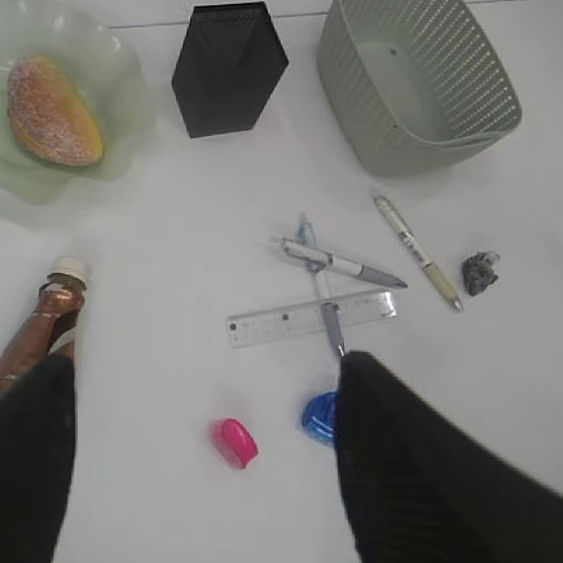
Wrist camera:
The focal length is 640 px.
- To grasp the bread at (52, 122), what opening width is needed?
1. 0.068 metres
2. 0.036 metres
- 1. 0.068 metres
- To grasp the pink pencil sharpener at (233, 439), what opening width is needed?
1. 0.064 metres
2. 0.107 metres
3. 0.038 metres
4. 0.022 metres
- 3. 0.038 metres
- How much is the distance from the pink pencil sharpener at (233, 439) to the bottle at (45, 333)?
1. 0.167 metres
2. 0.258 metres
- 1. 0.167 metres
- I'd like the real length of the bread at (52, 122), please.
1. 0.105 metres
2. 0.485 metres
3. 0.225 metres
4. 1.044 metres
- 1. 0.105 metres
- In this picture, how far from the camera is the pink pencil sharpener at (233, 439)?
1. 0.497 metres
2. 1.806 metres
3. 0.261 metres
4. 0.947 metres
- 1. 0.497 metres
